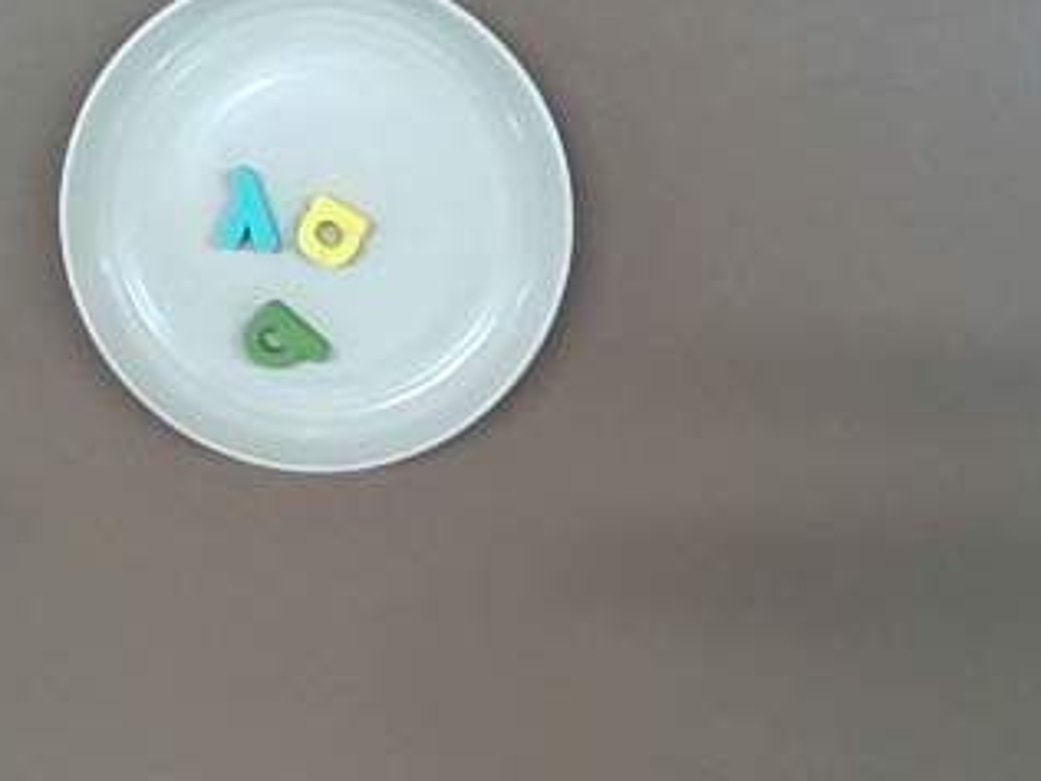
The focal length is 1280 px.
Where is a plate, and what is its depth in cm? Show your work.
Pixel: (337, 80)
Edges: (60, 215), (571, 215)
Apparent size = 571 - 60 = 511 px
Physical size ~ 19.8 cm
Distance from the camera = focal length * physical size / apparent size = 1280 * 19.8 / 511 = 49.6 cm
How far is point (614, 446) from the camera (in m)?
0.54
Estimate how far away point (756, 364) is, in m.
0.53
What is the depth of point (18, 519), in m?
0.55
